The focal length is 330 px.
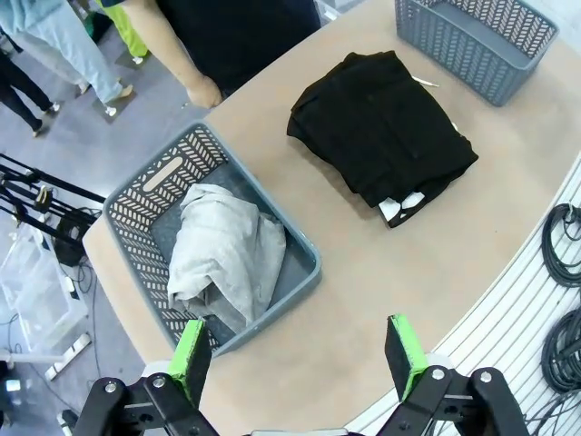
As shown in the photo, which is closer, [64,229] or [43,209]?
[43,209]

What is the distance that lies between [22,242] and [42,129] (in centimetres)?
106.3

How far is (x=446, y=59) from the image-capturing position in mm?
542

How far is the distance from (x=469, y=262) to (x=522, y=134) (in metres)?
0.28

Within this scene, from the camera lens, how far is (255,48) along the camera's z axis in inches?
27.87

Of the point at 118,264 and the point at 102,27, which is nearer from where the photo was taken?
the point at 118,264

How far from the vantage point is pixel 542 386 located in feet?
1.54

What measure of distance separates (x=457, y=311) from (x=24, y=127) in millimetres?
3488

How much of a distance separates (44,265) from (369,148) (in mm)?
2039

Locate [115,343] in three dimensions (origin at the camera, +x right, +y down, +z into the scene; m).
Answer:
(-0.917, 0.657, 1.471)

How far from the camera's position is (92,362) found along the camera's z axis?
4.801 feet

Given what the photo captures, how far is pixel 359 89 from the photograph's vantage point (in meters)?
0.47

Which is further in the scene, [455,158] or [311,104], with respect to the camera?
[311,104]

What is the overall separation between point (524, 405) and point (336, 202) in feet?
1.91

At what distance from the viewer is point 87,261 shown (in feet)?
5.42

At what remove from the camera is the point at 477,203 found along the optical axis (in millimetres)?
480

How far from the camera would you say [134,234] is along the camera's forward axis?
0.51 metres

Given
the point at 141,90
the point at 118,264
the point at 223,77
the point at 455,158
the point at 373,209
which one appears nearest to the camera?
the point at 455,158

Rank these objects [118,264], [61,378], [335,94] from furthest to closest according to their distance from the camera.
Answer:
[61,378]
[118,264]
[335,94]

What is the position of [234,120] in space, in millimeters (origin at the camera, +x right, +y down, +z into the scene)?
(-109, -194, 622)

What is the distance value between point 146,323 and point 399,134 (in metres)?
0.53

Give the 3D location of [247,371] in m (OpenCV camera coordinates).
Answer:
(-0.068, 0.241, 0.479)

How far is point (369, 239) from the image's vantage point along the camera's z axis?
0.50m
